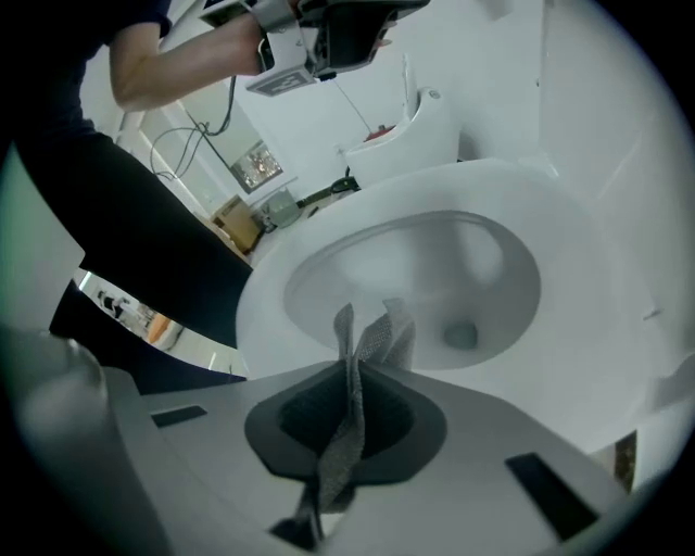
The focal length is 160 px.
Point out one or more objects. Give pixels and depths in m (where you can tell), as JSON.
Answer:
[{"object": "thin grey mesh cloth", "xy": [368, 331]}, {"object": "toilet seat", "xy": [266, 299], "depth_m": 0.216}]

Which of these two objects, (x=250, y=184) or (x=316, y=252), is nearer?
(x=316, y=252)

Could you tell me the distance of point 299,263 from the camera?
0.274 m

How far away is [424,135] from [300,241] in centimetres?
82.5

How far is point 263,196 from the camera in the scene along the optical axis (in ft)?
6.128

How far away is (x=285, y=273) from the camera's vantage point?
0.852 ft

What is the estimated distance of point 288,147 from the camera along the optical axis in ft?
4.603

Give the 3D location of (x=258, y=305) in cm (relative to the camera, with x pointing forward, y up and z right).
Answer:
(20.8, -3.8, -12.7)

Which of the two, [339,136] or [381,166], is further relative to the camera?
[339,136]

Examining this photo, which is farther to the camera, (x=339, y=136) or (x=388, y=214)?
(x=339, y=136)

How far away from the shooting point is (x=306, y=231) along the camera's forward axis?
11.45 inches

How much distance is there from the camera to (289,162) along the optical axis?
1531 mm

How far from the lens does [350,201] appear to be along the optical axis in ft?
0.918

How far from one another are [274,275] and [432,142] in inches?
36.36

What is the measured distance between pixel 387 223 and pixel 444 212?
0.298ft

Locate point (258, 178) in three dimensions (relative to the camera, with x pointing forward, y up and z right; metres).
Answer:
(1.783, 1.298, -1.201)

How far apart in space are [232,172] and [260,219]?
0.866 m

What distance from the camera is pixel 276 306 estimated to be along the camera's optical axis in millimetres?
206
